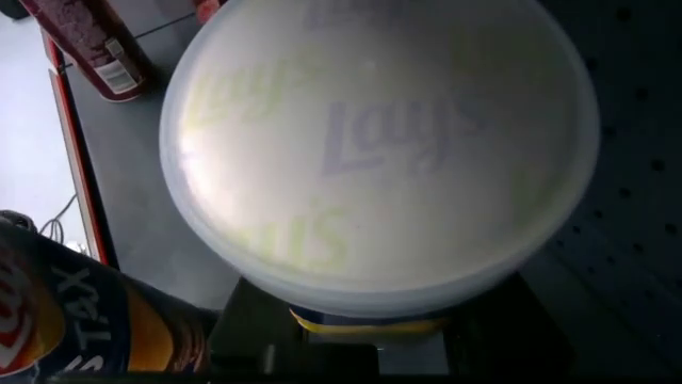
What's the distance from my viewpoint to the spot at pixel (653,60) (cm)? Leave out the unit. 14.4
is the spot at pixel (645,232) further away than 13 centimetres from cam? yes
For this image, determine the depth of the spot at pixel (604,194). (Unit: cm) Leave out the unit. 19.5
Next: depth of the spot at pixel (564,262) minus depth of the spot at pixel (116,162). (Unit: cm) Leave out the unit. -8.5
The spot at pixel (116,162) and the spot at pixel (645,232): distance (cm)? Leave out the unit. 40.5
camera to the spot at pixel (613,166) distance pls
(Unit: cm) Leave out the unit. 18.3
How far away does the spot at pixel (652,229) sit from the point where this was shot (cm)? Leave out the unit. 18.1
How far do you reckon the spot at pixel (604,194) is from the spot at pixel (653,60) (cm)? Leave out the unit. 7.8
